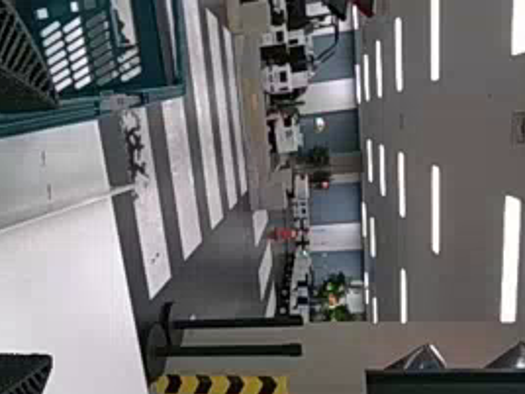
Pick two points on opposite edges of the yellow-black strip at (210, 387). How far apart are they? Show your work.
Physical size ~ 78.3 cm
Opposite edges: (155, 387), (286, 387)
Apparent size = 286 - 155 = 131 px
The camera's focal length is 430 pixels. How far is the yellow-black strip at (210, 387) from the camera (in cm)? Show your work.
Distance from the camera = focal length * physical size / apparent size = 430 * 78.3 / 131 = 257.0 cm
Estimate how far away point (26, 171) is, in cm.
43.1
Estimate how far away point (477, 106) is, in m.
4.302
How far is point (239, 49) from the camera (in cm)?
632.5
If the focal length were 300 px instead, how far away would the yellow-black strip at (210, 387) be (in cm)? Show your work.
Distance from the camera = focal length * physical size / apparent size = 300 * 78.3 / 131 = 179.3 cm
